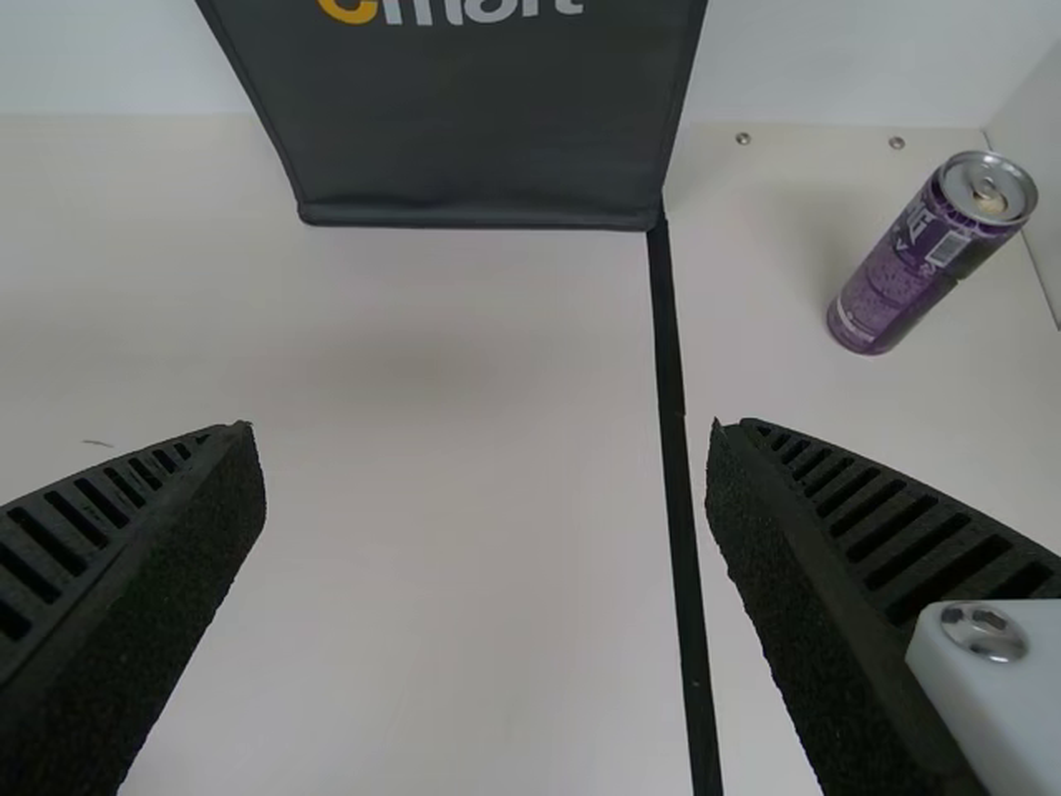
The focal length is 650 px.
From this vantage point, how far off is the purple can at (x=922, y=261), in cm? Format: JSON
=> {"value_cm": 39.6}
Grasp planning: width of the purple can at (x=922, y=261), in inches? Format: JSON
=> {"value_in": 2.1}
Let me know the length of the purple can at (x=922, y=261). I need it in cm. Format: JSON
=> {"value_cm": 15.6}
